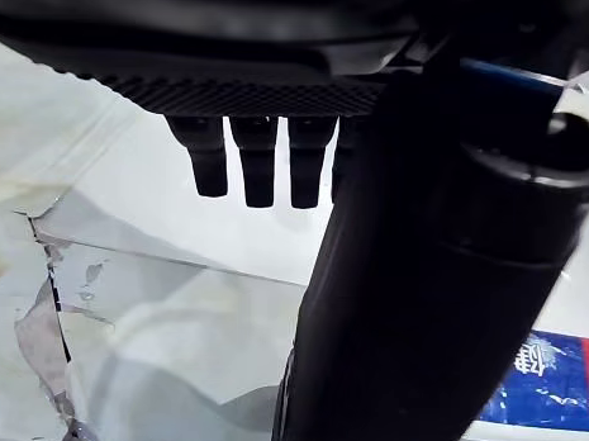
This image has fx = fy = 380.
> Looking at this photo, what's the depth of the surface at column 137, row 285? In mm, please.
About 165 mm.
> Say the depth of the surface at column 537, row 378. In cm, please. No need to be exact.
About 14 cm from the camera.
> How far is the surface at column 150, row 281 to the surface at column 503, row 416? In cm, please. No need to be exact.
15 cm
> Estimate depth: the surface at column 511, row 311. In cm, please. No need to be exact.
I'd estimate 6 cm.
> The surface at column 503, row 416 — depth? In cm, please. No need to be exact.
I'd say 14 cm.
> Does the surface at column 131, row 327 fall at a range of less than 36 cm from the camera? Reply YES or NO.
YES
